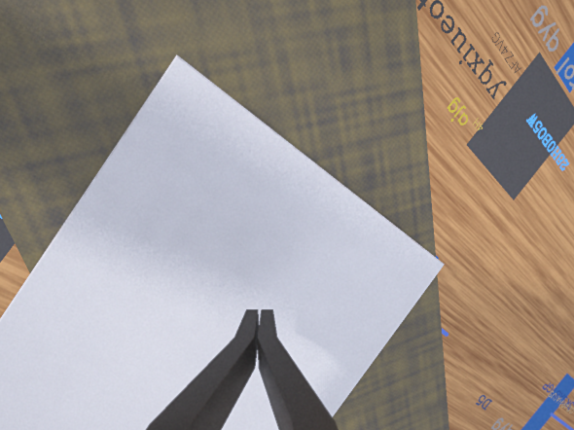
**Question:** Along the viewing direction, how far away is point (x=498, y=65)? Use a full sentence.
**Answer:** Point (x=498, y=65) lies at roughly 17.1 cm from the camera.

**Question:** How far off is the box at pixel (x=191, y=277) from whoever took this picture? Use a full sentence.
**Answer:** The distance from the camera to the box at pixel (x=191, y=277) comes out to 12.7 cm.

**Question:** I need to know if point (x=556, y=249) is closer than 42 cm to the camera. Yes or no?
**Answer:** Yes

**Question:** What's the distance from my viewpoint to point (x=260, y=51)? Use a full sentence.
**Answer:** Along the camera's viewing axis, point (x=260, y=51) is 13.6 cm out.

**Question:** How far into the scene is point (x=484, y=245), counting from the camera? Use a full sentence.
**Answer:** By my estimate, point (x=484, y=245) is 20.1 cm from the camera.

